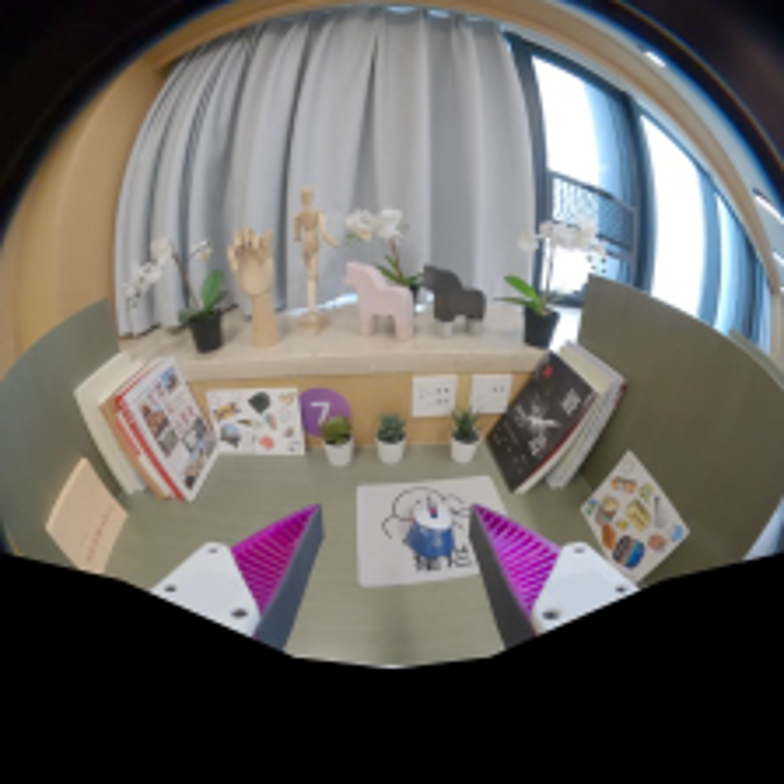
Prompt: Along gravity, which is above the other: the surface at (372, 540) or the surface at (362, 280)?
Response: surface at (362, 280)

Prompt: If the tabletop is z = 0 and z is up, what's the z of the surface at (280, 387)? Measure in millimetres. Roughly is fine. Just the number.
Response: 150

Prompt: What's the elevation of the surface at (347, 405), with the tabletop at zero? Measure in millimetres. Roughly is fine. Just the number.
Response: 104

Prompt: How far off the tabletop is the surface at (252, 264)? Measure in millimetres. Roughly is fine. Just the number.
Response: 382

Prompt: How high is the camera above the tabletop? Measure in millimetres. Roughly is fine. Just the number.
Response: 425

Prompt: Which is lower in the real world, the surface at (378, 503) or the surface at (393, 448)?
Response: surface at (378, 503)

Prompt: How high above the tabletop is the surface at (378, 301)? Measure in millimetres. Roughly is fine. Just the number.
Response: 288

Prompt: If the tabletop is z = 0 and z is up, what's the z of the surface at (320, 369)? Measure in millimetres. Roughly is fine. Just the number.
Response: 186

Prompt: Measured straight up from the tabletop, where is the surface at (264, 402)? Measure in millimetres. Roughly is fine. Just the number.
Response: 119

